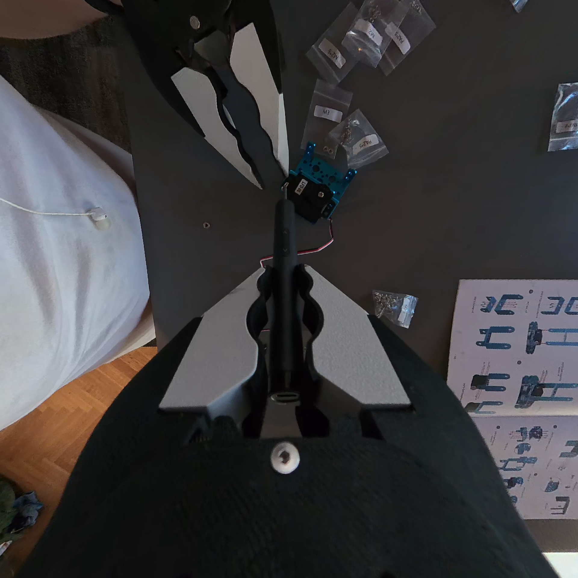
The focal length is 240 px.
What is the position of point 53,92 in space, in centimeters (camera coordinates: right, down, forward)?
(-108.4, -90.5, 111.6)

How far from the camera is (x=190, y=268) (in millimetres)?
297

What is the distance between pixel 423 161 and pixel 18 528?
3.103m

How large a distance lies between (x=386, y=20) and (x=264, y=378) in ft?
1.137

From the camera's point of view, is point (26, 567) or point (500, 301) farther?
point (500, 301)

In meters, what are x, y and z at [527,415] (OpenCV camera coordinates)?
(0.343, 0.183, 0.349)

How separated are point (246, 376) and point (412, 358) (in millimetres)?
52

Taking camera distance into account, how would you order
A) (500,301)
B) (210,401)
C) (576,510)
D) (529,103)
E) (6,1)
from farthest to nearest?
(576,510)
(500,301)
(529,103)
(6,1)
(210,401)

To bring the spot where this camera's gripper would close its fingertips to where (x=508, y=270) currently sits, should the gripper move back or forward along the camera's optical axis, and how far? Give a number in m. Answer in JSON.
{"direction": "forward", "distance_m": 0.150}

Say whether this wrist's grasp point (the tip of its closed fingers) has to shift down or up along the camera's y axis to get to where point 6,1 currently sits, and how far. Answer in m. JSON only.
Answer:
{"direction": "up", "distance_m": 0.208}

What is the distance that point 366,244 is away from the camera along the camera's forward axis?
29.3cm

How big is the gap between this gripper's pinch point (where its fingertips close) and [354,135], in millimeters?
195

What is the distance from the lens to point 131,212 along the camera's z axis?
270 mm

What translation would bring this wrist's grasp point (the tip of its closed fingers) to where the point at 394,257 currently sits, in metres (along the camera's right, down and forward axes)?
(0.131, -0.025, 0.144)

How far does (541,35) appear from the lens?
0.242m

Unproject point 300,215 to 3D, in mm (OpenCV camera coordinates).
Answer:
(13, -85, 284)

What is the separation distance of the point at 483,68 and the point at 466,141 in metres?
0.067

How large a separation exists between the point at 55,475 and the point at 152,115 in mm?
2536

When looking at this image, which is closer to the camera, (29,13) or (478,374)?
(29,13)

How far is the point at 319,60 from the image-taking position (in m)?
0.244

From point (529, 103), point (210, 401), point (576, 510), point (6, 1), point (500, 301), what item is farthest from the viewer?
point (576, 510)

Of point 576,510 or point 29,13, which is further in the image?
point 576,510

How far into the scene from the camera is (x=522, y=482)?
390 mm

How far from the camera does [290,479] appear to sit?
0.156ft

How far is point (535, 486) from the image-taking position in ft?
1.287

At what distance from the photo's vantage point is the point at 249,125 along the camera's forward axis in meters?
0.260

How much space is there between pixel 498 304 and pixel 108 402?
1.959 metres
